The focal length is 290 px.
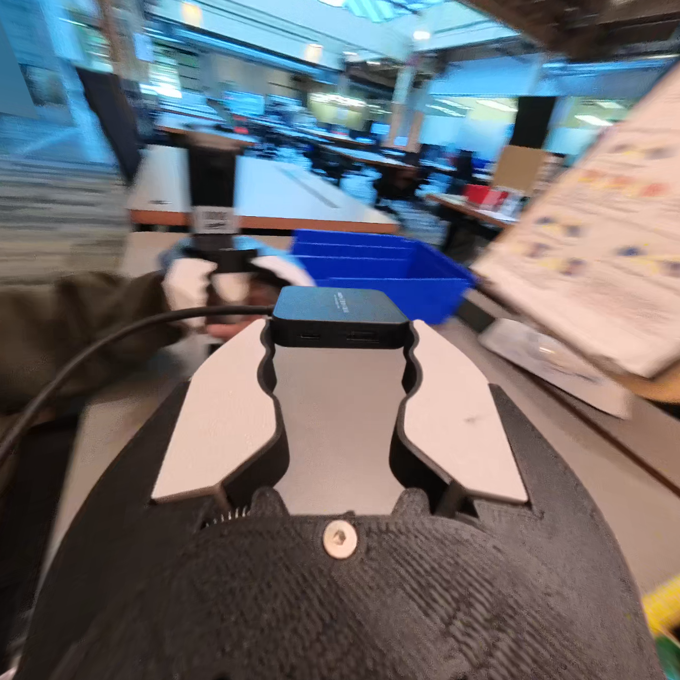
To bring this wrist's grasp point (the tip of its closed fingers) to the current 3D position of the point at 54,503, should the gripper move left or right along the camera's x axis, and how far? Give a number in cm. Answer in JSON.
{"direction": "left", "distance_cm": 24.3}

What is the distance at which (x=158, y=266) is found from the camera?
0.544m

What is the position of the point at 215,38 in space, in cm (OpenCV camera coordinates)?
(-210.3, -510.3, 483.3)

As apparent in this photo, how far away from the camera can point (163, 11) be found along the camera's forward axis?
449.9 cm

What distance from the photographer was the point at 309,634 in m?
0.040

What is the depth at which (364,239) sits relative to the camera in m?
0.608

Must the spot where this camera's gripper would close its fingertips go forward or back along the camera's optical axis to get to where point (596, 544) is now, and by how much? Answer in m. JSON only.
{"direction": "back", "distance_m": 0.092}

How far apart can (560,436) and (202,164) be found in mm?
503

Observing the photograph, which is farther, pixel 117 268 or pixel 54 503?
pixel 117 268

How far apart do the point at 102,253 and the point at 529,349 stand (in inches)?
103.63

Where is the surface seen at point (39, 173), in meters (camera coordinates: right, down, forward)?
(-3.422, -1.897, 3.249)

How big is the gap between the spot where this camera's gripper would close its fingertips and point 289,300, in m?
0.028

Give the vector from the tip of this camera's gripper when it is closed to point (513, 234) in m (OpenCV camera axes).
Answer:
(0.302, -0.175, 0.354)

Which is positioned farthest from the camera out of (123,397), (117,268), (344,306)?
(117,268)

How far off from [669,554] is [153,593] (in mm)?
449

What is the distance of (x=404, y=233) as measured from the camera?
3.821m

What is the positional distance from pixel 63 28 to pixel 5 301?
6.630 m

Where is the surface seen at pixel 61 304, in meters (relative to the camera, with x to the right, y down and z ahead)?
(-0.268, -0.035, 0.275)

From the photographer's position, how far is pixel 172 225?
29.04 inches

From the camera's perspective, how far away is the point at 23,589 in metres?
0.200

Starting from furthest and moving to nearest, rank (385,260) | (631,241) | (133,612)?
(385,260) > (631,241) > (133,612)

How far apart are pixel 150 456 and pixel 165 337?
27.4 cm

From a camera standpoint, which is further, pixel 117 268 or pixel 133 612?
pixel 117 268

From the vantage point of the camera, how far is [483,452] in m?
0.069

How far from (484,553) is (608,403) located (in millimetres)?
561

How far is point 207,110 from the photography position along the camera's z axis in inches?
195.87

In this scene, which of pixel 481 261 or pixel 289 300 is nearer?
pixel 289 300
